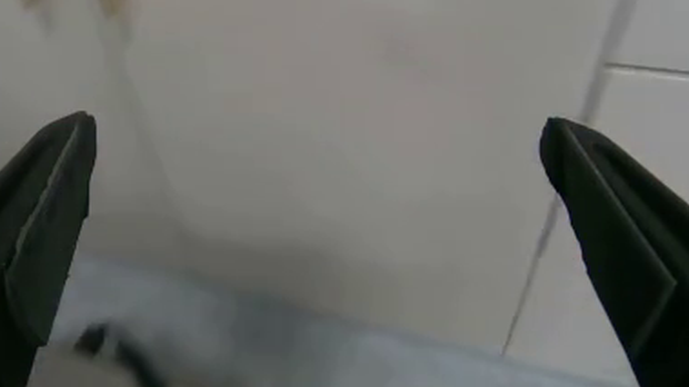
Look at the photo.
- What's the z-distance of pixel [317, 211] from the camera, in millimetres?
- roughly 590mm
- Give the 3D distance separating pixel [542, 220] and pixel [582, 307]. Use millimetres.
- roughly 131mm
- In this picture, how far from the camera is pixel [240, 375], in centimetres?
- roughly 81.4cm
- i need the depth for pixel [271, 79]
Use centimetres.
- roughly 47.2cm
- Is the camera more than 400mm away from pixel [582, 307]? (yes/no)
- yes
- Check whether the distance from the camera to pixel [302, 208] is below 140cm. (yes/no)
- yes
